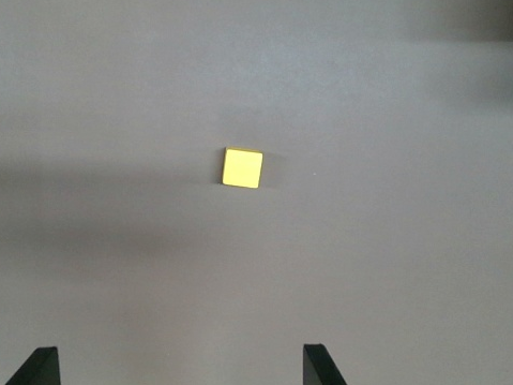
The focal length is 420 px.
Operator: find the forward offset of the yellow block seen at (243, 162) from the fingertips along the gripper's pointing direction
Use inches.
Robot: 16.4 in.
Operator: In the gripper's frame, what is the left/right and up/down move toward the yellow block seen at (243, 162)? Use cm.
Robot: Right by 6.2 cm / up by 6.7 cm.
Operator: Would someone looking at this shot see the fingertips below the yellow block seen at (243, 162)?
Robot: Yes.
